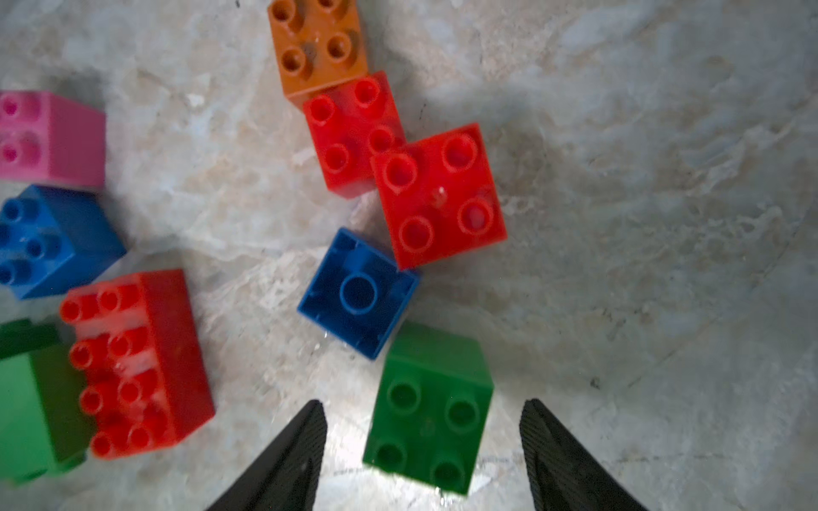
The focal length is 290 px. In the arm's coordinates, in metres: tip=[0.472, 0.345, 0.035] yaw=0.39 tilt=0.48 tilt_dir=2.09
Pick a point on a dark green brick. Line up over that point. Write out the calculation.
Dark green brick: pixel (431, 438)
Where the gripper would land: (418, 416)
Error right in the image ≈ 0.005 m
Error up in the image ≈ 0.002 m
Image right, in the arm's axes = (cos(yaw), sin(yaw)) = (cos(0.39), sin(0.39)) = (0.925, 0.380)
Image up, in the arm's axes = (-sin(yaw), cos(yaw)) = (-0.380, 0.925)
Move = error right * image right + error up * image up = 0.005 * (0.925, 0.380) + 0.002 * (-0.380, 0.925) = (0.004, 0.004) m
Target = tip + move = (0.472, 0.345) + (0.004, 0.004) = (0.476, 0.349) m
Distance to move = sqrt(0.004^2 + 0.004^2) = 0.006 m
Lined up already (within 0.02 m)? 0.006 < 0.02, so yes
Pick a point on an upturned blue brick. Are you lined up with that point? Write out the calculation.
Upturned blue brick: pixel (358, 292)
Where the gripper would land: (418, 416)
Error right in the image ≈ -0.022 m
Error up in the image ≈ 0.037 m
Image right, in the arm's axes = (cos(yaw), sin(yaw)) = (cos(0.39), sin(0.39)) = (0.925, 0.380)
Image up, in the arm's axes = (-sin(yaw), cos(yaw)) = (-0.380, 0.925)
Move = error right * image right + error up * image up = -0.022 * (0.925, 0.380) + 0.037 * (-0.380, 0.925) = (-0.034, 0.026) m
Target = tip + move = (0.472, 0.345) + (-0.034, 0.026) = (0.438, 0.371) m
Distance to move = sqrt((-0.034)^2 + 0.026^2) = 0.043 m
Lined up (within 0.02 m)? 0.043 >= 0.02, so no
